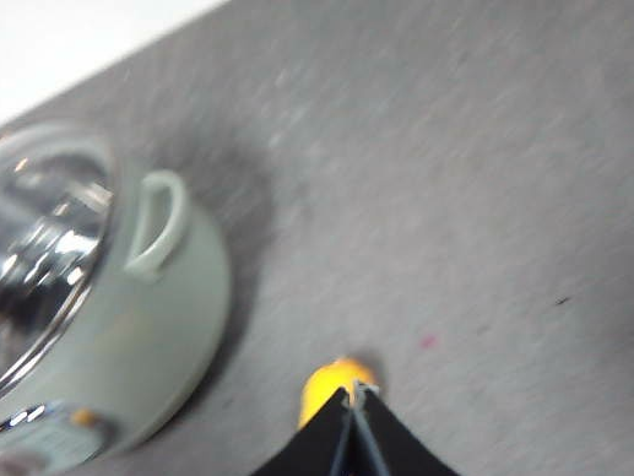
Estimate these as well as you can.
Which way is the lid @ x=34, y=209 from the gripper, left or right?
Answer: That's left.
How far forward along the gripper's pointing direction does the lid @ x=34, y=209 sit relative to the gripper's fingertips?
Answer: That'd be 33.2 centimeters.
